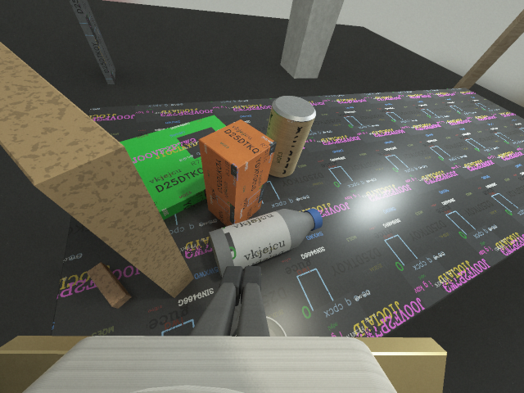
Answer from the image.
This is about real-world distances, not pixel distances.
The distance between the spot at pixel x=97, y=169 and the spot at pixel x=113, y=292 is 0.194 m.
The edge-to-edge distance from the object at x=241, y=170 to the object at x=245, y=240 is 0.004 m.
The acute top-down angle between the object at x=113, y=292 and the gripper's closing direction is 39°.
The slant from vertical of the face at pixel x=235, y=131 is 90°.
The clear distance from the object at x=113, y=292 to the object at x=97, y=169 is 0.027 m.
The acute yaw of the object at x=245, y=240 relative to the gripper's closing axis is 24°.
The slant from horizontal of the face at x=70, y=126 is 0°.
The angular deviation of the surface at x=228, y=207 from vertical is 0°.
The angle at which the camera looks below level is 52°.
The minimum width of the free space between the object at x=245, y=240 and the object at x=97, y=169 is 0.030 m.
